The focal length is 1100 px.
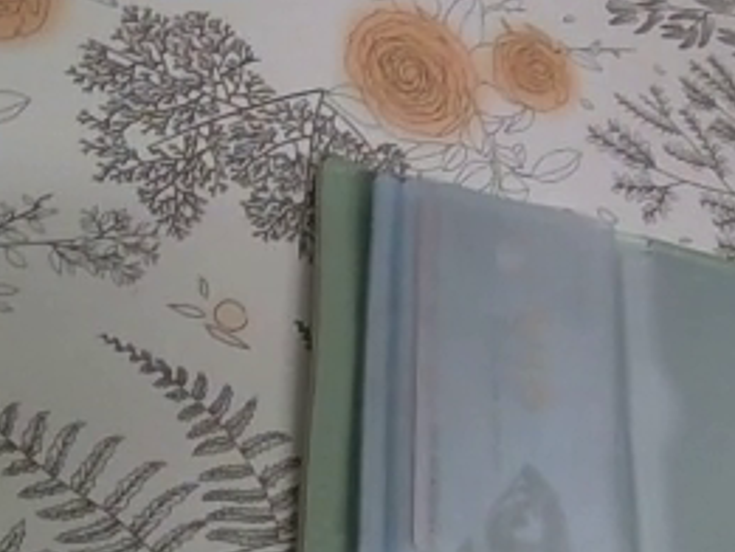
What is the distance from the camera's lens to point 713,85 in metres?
0.35

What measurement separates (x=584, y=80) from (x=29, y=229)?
0.17m

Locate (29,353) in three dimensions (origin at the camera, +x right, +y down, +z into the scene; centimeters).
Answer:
(-6.6, 1.5, 23.0)

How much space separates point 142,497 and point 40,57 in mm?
100

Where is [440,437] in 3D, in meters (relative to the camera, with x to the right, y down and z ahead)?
(0.017, 0.037, 0.250)

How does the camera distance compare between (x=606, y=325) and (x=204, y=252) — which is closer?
(x=204, y=252)

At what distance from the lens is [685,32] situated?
35.9cm

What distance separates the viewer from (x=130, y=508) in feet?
0.74

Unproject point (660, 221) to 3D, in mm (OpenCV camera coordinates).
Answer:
(88, -17, 322)

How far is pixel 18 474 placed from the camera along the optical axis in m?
0.22

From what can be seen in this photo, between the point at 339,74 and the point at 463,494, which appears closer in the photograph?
the point at 463,494

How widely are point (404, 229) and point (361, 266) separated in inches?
0.55

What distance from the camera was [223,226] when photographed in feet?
0.85

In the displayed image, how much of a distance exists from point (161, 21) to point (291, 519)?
0.12 meters

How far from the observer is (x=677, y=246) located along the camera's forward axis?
1.035 ft

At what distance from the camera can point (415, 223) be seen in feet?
0.88

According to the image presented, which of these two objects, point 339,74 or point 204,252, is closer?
point 204,252

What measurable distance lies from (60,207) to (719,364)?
6.97 inches

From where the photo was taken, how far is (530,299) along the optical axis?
27.6 centimetres

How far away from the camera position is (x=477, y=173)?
29.7 centimetres

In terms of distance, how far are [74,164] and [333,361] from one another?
2.78 inches
